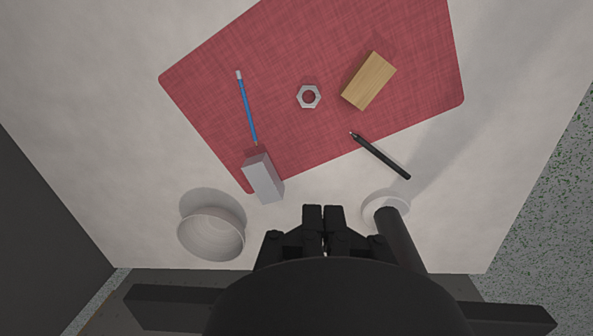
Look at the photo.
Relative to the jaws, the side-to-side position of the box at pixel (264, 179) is 8.0 centimetres left.
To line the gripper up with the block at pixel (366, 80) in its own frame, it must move 3.1 centimetres up.
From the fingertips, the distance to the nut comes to 24.9 centimetres.
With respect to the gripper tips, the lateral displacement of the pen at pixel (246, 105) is 10.4 centimetres left.
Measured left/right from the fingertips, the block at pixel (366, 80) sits 7.0 centimetres right.
